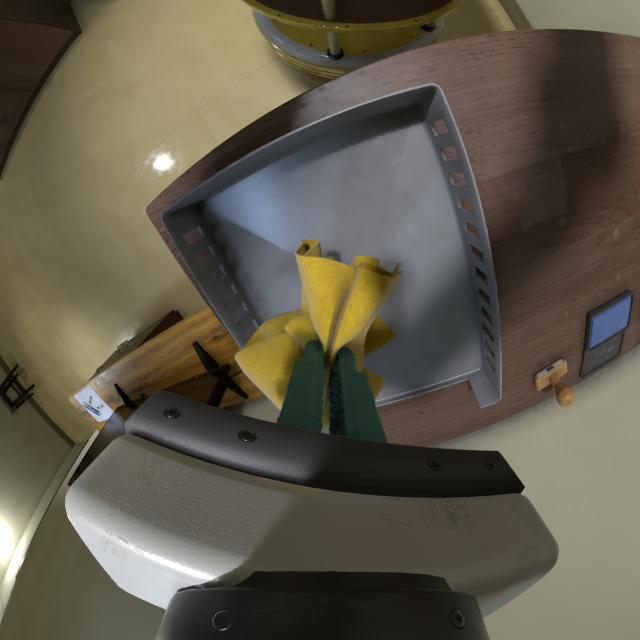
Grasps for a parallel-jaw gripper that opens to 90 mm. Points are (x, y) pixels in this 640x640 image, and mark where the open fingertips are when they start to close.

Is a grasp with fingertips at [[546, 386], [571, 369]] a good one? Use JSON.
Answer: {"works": false, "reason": "misses"}

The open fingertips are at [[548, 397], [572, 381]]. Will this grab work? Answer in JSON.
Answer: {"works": true}

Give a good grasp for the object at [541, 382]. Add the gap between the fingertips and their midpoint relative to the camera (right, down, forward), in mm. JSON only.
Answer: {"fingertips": [[548, 394], [570, 384]], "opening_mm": 44, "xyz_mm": [356, 103, 300]}

